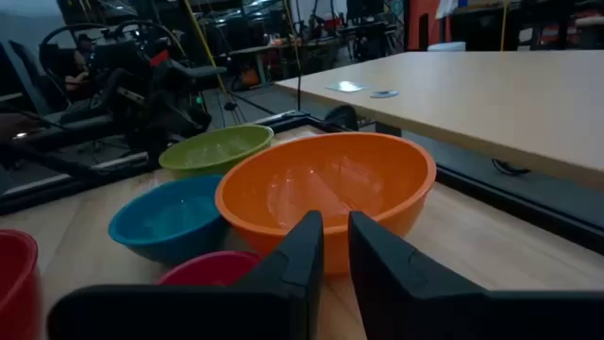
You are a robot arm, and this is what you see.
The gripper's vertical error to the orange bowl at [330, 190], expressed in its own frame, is 99 millimeters down.
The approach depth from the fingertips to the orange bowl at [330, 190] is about 252 millimeters.
